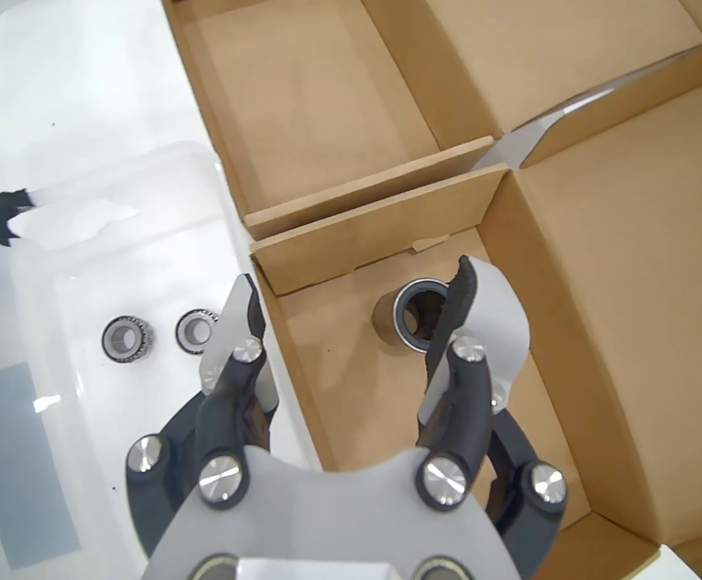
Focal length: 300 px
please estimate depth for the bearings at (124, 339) 243 mm
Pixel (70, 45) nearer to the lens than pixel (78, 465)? No
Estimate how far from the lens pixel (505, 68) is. 227 mm
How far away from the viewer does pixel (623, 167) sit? 188 mm
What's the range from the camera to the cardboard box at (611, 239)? 198 mm
